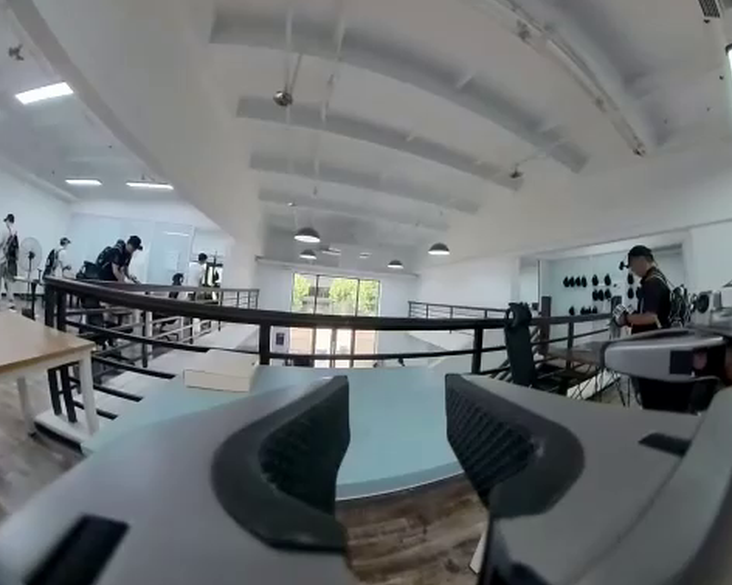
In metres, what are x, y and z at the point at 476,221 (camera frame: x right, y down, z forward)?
(2.813, -1.802, 5.346)

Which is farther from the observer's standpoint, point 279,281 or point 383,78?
point 279,281

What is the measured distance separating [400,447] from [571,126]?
4.21m

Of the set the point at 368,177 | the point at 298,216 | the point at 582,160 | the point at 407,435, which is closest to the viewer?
the point at 407,435

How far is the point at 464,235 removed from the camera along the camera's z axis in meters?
5.75

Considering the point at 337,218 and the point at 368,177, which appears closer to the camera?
the point at 368,177

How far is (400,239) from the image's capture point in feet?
22.18

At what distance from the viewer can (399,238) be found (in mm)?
6752

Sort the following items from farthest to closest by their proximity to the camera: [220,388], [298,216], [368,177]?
1. [298,216]
2. [368,177]
3. [220,388]

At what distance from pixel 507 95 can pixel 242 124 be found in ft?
13.45

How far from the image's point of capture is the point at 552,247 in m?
3.53

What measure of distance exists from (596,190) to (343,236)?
619.9cm

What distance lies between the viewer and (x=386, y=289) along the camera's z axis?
6.79m

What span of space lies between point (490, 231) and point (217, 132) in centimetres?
578.5

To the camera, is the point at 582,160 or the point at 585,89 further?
the point at 582,160

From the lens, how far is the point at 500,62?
156.8cm

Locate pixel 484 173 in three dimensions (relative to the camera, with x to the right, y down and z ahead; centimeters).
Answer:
(228.6, -232.2, 382.5)

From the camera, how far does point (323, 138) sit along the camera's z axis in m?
3.57

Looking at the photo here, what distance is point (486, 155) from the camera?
3422mm

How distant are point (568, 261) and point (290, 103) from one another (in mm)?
6516

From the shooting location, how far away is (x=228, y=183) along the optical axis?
3805mm

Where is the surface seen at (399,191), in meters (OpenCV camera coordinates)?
(0.726, -2.290, 4.953)

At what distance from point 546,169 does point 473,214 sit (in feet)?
7.52
